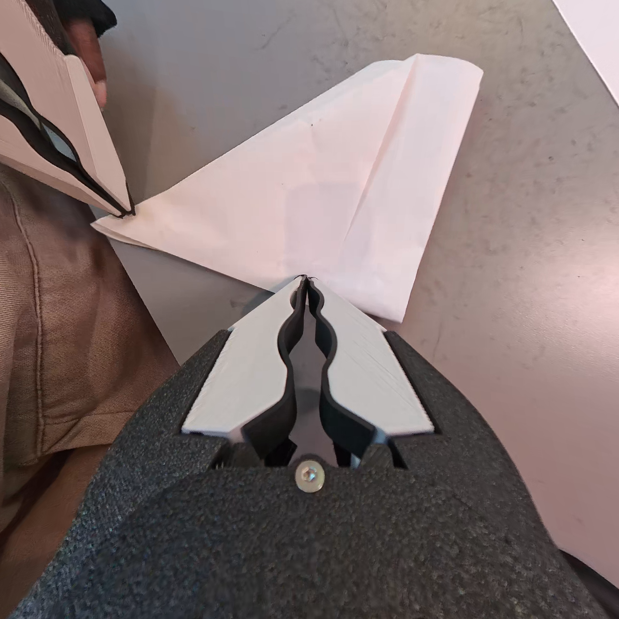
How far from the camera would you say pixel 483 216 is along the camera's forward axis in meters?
0.148

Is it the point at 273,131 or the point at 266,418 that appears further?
the point at 273,131

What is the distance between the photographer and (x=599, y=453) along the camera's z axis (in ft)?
0.489

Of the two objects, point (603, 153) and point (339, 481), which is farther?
point (603, 153)

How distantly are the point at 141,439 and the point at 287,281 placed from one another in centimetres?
10.7

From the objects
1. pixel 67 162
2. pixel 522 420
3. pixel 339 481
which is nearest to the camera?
pixel 339 481

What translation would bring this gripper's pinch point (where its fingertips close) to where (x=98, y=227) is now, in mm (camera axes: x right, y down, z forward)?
(-126, -34, 2)

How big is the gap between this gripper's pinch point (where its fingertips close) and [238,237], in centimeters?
5.1

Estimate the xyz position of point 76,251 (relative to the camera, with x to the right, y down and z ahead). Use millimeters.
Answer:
(-154, -38, 171)

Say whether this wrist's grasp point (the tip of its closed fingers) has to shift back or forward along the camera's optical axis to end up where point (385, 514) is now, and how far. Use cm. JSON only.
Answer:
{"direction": "back", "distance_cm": 10.6}

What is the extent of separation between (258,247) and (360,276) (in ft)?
0.205

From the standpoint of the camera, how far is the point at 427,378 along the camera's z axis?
0.257ft

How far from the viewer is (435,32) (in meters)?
0.146

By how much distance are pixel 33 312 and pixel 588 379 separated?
0.325 meters

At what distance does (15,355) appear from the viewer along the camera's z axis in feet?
0.481

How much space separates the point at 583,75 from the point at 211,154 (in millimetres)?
212

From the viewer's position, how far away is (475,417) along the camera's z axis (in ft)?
0.221

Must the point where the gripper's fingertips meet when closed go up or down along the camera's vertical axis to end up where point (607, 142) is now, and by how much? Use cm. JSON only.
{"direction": "up", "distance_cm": 7.8}

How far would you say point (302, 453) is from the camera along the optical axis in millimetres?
157

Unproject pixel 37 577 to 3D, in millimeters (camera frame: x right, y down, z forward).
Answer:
(-164, 161, 156)

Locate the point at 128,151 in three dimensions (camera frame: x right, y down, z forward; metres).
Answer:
(-0.108, -0.095, 0.156)

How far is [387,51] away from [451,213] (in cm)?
9.8

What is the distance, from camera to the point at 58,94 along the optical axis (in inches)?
4.25

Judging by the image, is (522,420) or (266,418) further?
(522,420)

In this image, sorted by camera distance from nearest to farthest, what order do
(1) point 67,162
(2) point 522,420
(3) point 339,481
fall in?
1. (3) point 339,481
2. (1) point 67,162
3. (2) point 522,420

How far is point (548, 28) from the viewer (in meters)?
0.143

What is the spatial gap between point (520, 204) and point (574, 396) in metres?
0.114
